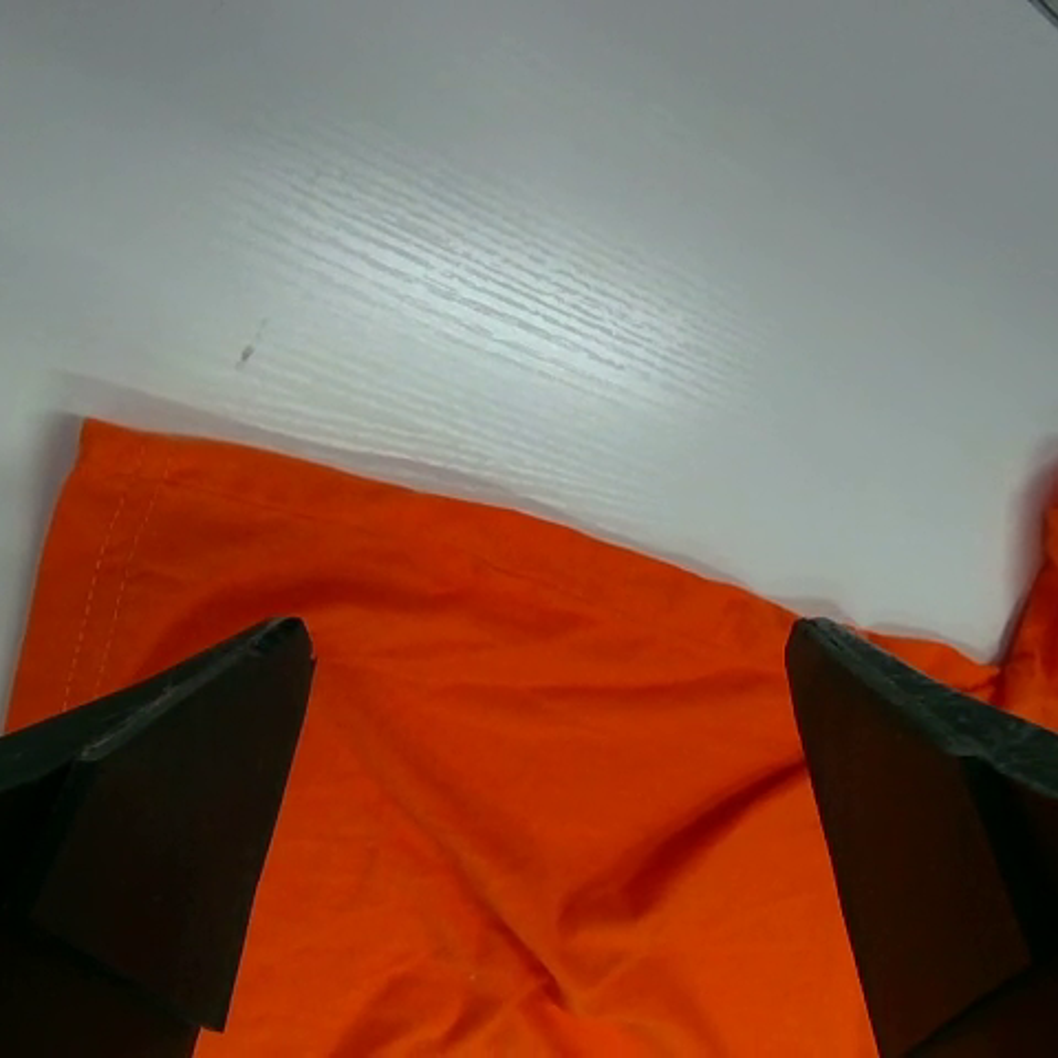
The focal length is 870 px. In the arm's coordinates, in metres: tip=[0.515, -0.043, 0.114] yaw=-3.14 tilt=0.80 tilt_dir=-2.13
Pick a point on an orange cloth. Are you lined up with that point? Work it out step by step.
Orange cloth: at (552, 838)
Going straight down, the gripper lands at: (387, 532)
Gap right in the image ≈ 0.049 m
Gap up in the image ≈ -0.109 m
Image right, in the arm's axes = (cos(yaw), sin(yaw)) = (cos(-3.14), sin(-3.14)) = (-1.000, -0.002)
Image up, in the arm's axes = (-sin(yaw), cos(yaw)) = (0.002, -1.000)
Move = gap right × image right + gap up × image up = 0.049 × (-1.000, -0.002) + (-0.109) × (0.002, -1.000) = (-0.049, 0.109) m
Target = tip + move = (0.515, -0.043) + (-0.049, 0.109) = (0.466, 0.066) m
Distance to move = √((-0.049)² + 0.109²) = 0.120 m
Lined up (within 0.02 m)? 0.120 ≥ 0.02, so no
